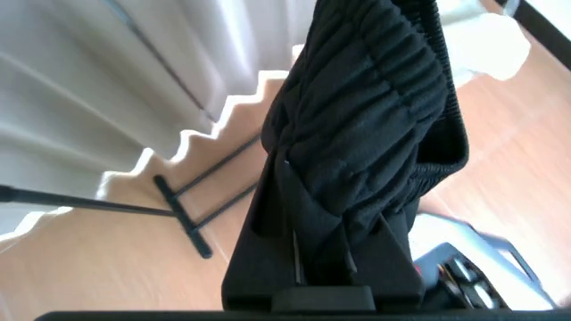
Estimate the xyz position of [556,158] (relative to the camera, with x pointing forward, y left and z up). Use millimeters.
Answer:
(1183, -1130, 11)

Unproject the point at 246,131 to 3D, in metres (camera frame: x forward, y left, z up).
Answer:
(1.287, 0.160, 0.130)

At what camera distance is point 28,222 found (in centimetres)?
123.2

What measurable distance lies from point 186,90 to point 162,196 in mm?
502

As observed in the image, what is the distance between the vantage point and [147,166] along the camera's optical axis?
1.28 metres

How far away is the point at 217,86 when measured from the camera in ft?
3.50

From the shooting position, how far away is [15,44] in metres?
0.58

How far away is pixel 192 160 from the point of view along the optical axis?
4.167ft

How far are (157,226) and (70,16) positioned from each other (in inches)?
33.12

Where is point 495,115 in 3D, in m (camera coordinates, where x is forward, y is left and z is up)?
(1.251, -0.929, 0.199)

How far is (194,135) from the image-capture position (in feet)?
4.27

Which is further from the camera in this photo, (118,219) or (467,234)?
(118,219)

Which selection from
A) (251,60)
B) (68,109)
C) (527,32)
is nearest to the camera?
(68,109)

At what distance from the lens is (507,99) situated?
4.154ft

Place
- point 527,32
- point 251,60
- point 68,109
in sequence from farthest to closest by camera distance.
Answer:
1. point 527,32
2. point 251,60
3. point 68,109

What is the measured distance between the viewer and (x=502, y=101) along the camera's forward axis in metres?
1.26

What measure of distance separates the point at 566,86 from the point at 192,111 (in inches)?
63.08

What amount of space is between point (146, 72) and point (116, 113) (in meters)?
0.17

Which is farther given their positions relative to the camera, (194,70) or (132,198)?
(132,198)

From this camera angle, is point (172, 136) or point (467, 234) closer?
point (467, 234)

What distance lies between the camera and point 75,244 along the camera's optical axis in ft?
3.96

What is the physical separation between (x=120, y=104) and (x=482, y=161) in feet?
4.51

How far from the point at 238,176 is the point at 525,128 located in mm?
1243
